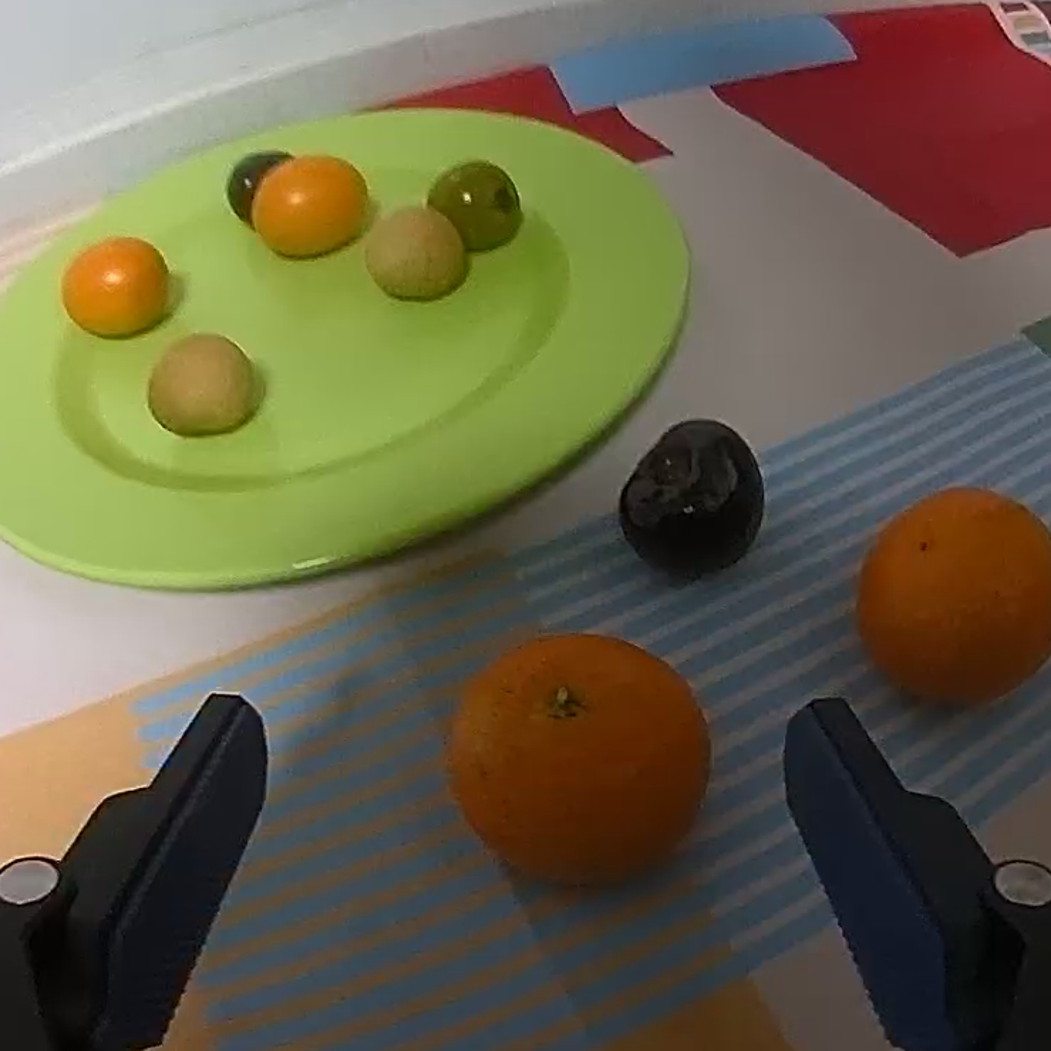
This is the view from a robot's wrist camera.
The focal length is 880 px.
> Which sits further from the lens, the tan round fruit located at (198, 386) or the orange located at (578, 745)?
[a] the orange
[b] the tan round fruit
b
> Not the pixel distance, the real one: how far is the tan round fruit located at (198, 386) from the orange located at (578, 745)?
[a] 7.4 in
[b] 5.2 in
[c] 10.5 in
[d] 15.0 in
b
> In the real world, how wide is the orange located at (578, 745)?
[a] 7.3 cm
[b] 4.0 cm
b
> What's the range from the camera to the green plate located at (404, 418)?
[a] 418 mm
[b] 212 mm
b
